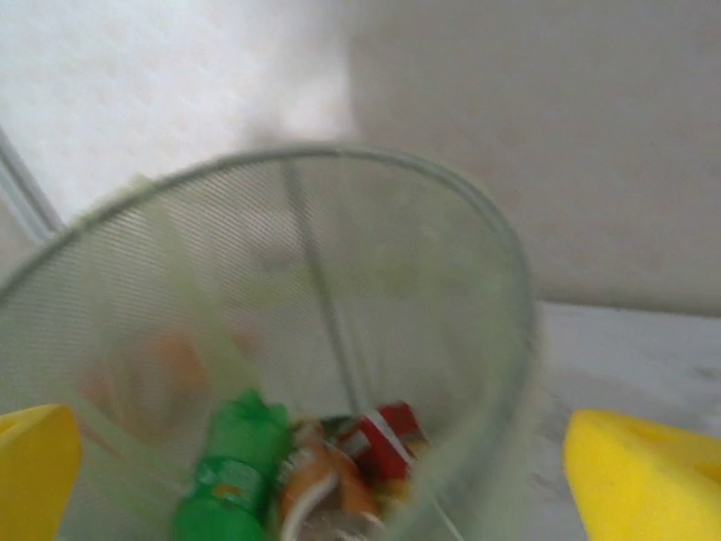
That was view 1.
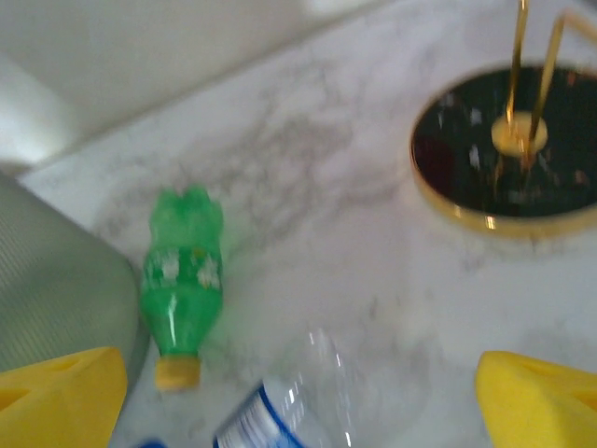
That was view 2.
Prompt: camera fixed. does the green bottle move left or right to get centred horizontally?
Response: Right.

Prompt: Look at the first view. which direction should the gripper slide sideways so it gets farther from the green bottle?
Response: Right.

